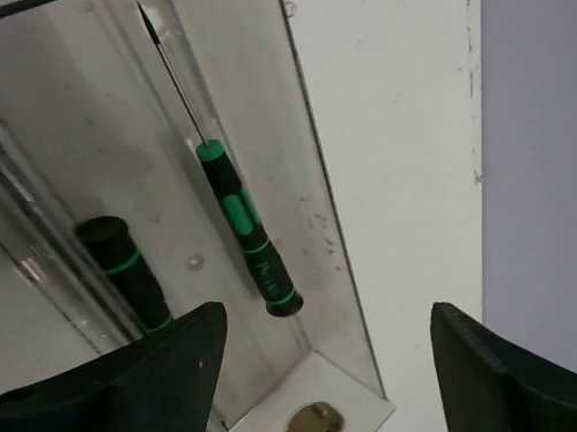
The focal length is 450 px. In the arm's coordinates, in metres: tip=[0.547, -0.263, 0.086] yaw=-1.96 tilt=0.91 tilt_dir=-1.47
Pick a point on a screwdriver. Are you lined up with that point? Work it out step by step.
Screwdriver: pixel (265, 265)
Where the gripper would land, going straight down: (196, 244)
Gap right in the image ≈ 0.021 m
Gap up in the image ≈ -0.013 m
Image right, in the arm's axes = (cos(yaw), sin(yaw)) = (cos(-1.96), sin(-1.96)) = (-0.379, -0.925)
Image up, in the arm's axes = (-sin(yaw), cos(yaw)) = (0.925, -0.379)
Move = gap right × image right + gap up × image up = 0.021 × (-0.379, -0.925) + (-0.013) × (0.925, -0.379) = (-0.020, -0.014) m
Goal = tip + move = (0.547, -0.263) + (-0.020, -0.014) = (0.527, -0.277) m
Distance to move = √((-0.020)² + (-0.014)²) = 0.024 m
Lined up (within 0.02 m)? 0.024 ≥ 0.02, so no
